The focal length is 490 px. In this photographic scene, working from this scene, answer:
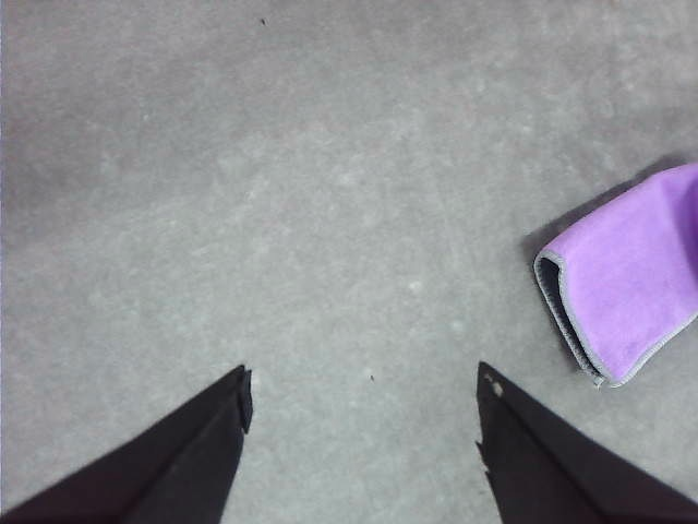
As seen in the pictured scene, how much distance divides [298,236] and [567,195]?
0.214 metres

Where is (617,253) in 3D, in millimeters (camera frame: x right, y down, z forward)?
(197, -6, 386)

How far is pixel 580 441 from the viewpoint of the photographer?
90mm

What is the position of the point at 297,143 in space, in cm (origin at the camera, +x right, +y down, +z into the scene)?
(-4.4, -7.8, 32.8)

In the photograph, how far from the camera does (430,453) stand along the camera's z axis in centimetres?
35.7

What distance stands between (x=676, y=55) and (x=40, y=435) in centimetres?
54.3

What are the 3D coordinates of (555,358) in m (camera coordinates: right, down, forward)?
(0.150, 0.076, 0.386)

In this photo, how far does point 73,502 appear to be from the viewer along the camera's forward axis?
0.232ft

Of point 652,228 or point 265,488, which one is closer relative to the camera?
point 265,488

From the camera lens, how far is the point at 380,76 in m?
0.344

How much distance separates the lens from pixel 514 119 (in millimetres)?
374

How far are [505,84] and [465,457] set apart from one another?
0.912 ft

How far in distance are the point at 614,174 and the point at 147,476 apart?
41.3cm

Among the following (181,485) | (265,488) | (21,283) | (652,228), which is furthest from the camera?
(652,228)

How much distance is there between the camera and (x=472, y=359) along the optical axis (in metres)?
0.366

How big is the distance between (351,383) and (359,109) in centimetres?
18.8

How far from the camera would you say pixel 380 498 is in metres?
0.347

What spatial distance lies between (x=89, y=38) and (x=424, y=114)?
0.216 meters

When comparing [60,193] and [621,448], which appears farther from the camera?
[621,448]

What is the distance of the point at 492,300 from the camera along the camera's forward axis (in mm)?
370

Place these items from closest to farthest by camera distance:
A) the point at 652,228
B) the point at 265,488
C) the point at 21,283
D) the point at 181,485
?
the point at 181,485 < the point at 21,283 < the point at 265,488 < the point at 652,228

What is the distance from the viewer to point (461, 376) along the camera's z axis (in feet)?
1.193

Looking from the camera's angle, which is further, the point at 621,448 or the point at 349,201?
the point at 621,448
